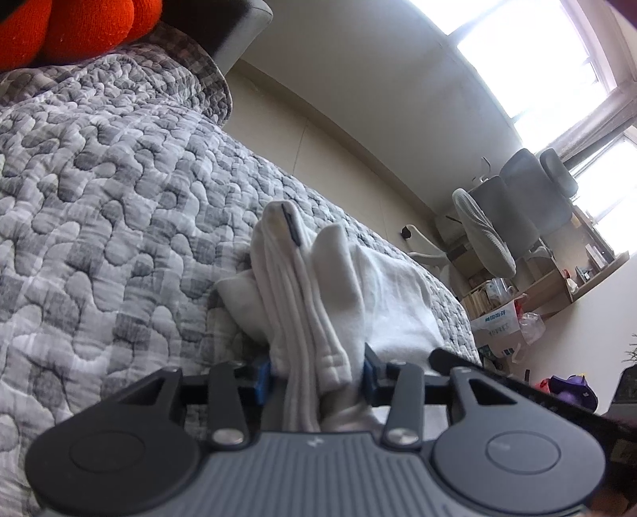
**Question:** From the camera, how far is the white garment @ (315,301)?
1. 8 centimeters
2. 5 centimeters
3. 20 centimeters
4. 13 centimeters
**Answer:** 4

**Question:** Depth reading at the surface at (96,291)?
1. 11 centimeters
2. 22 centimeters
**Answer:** 1

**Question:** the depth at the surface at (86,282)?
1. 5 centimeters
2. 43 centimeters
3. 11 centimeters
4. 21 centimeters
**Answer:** 3

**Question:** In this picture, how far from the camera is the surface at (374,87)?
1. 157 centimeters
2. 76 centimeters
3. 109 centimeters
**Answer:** 1

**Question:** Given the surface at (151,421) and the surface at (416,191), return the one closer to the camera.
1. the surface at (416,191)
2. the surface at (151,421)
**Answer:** 2

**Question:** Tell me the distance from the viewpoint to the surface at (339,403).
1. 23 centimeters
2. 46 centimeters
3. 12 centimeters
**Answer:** 3

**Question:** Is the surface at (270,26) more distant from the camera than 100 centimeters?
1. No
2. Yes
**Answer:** 2

